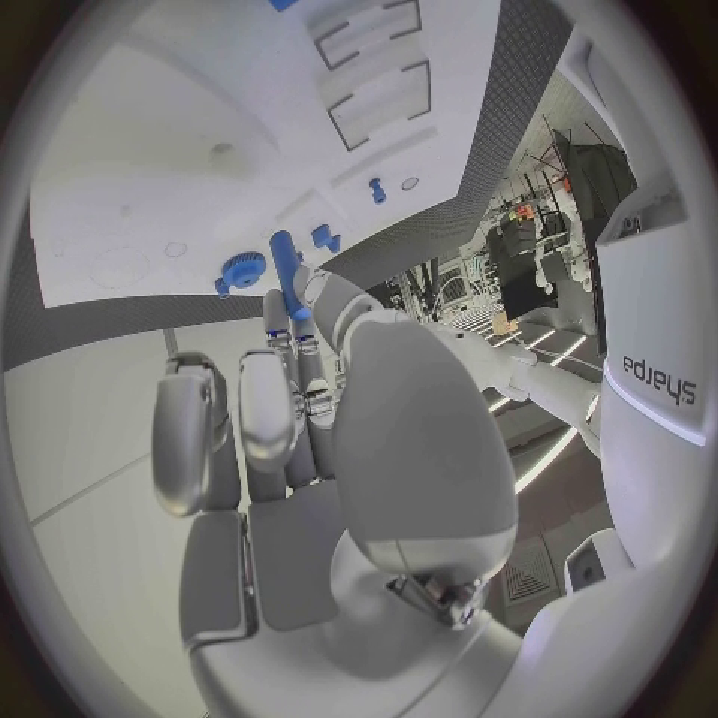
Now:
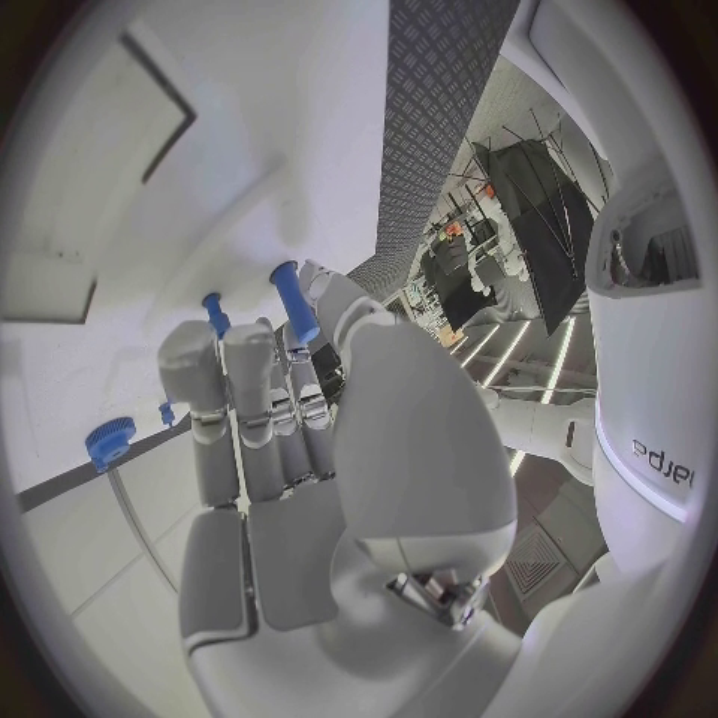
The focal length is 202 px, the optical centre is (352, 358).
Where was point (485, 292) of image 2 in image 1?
[547, 290]
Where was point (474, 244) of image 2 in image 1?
[544, 235]
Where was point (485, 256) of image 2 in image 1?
[553, 252]
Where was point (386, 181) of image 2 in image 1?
[476, 136]
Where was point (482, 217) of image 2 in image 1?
[556, 209]
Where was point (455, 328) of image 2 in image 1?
[510, 318]
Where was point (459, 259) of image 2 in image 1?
[527, 244]
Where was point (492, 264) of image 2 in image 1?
[559, 261]
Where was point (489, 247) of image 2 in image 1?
[559, 244]
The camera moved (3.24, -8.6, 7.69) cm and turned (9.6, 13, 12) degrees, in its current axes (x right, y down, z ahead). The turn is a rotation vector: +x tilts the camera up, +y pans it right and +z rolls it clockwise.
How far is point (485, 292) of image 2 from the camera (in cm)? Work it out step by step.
In image 1: (547, 290)
Lens distortion: too large to triangulate
Depth by eye ≈ 261.1 cm
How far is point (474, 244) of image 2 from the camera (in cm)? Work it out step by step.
In image 1: (544, 235)
Lens distortion: too large to triangulate
Depth by eye ≈ 178.0 cm
